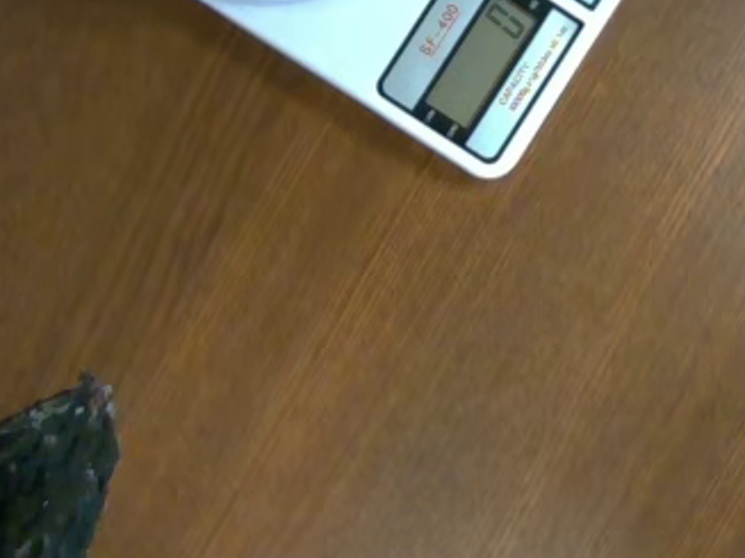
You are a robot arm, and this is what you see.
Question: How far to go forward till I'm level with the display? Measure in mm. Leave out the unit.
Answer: 215

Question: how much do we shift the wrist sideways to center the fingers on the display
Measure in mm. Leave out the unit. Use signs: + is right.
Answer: +11

